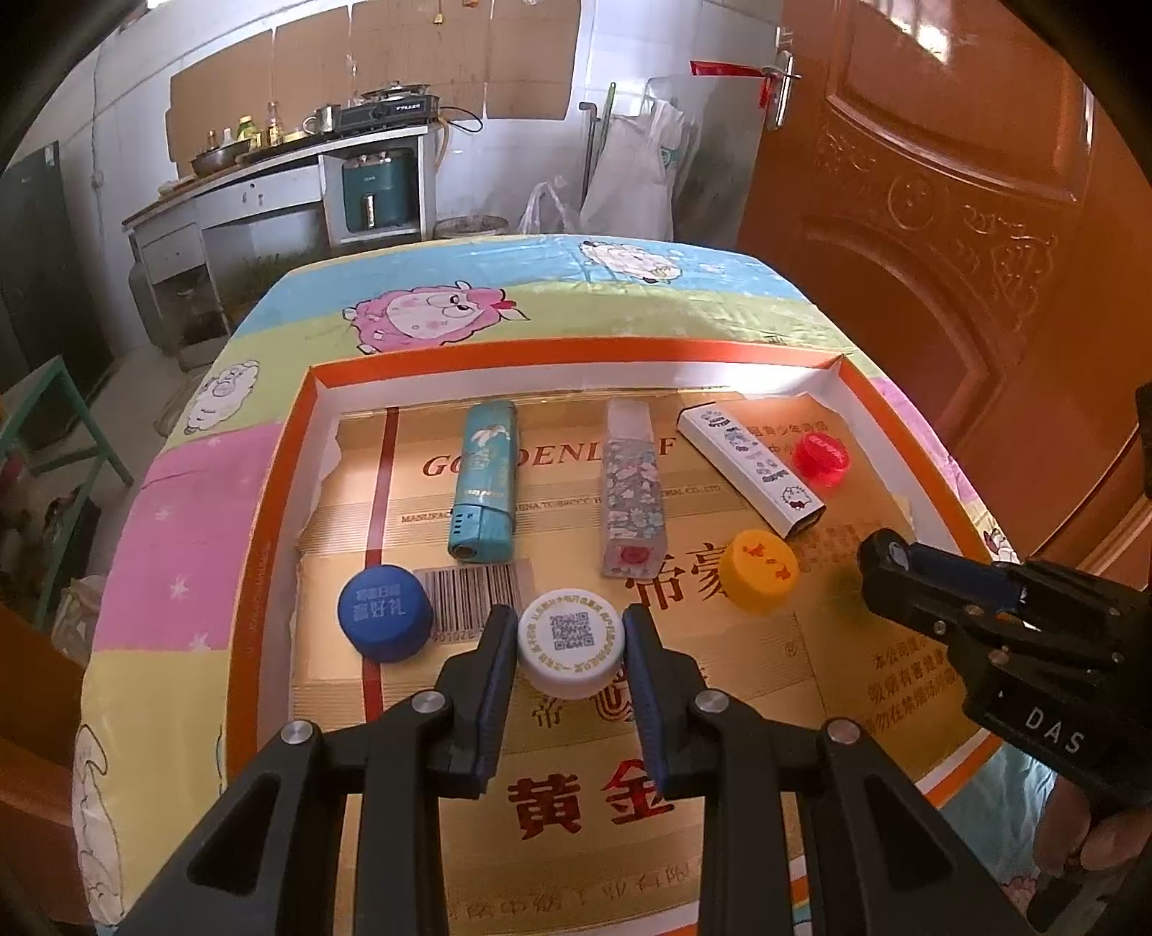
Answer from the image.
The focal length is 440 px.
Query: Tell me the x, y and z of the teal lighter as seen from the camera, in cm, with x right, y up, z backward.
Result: [-3.0, -0.7, -14.6]
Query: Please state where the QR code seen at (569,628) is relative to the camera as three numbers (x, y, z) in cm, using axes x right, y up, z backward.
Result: [-0.1, -3.4, -11.5]
